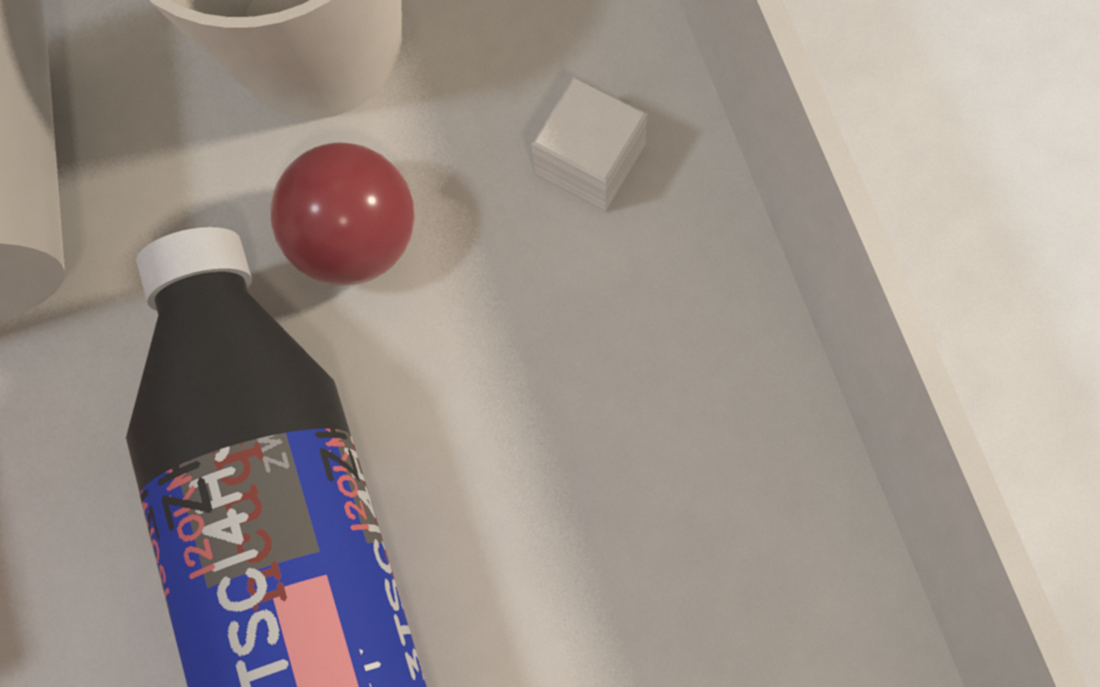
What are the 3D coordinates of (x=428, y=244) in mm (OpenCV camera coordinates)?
(-39, -31, 378)

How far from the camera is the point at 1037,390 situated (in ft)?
1.187

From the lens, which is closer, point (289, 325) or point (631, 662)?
point (631, 662)

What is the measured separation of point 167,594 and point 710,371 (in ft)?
0.551

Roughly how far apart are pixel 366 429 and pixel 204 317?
2.51 inches

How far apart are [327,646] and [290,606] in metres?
0.013

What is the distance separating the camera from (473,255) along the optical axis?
14.82 inches

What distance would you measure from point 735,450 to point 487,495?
0.247ft

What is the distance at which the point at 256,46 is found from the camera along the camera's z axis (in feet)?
1.064

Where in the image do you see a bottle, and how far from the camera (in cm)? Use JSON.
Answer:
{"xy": [255, 489], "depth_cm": 30.1}

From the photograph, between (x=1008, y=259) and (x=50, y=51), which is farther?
(x=50, y=51)

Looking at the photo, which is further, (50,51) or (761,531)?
(50,51)

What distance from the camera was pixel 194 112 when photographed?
39.3 centimetres

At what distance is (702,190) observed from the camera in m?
0.379

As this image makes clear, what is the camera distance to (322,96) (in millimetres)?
370

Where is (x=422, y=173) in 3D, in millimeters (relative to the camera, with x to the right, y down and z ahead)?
(-41, -55, 384)

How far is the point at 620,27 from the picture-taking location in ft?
1.296

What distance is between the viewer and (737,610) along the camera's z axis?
34.6 cm
